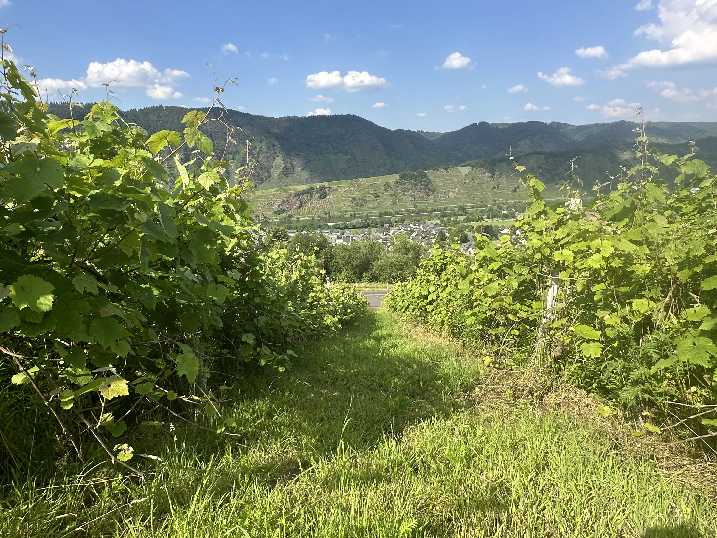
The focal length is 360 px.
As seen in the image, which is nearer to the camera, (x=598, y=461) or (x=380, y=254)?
(x=598, y=461)

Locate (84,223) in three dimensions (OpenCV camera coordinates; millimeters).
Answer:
(-1261, -210, 1643)

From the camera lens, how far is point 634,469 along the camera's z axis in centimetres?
217

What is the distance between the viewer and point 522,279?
4129mm

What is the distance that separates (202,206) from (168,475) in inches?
62.3

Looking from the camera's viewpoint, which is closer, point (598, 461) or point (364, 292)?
point (598, 461)

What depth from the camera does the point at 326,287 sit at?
8.52 m

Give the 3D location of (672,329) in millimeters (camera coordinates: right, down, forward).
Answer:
(2141, 413, 2436)

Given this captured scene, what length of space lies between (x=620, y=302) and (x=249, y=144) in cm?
344

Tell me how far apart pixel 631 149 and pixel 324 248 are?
4626 centimetres

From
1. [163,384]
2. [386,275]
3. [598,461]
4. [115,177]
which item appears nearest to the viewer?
[115,177]

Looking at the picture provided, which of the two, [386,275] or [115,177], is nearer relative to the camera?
[115,177]

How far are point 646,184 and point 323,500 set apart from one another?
4215 mm

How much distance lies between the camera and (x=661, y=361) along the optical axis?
7.68 feet

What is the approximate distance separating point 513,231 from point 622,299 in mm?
1725

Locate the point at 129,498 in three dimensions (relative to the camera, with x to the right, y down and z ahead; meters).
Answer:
(-1.16, 1.17, 1.82)

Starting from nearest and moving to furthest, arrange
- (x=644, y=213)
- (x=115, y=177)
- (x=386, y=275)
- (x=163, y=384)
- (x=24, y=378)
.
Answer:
(x=115, y=177) < (x=24, y=378) < (x=163, y=384) < (x=644, y=213) < (x=386, y=275)

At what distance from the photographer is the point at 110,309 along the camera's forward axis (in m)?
1.50

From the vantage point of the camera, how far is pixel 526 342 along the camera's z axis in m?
4.05

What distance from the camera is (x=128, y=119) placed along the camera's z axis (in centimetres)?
228

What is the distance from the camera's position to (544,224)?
382 centimetres

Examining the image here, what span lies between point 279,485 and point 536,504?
4.64 ft

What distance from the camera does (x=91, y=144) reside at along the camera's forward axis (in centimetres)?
184
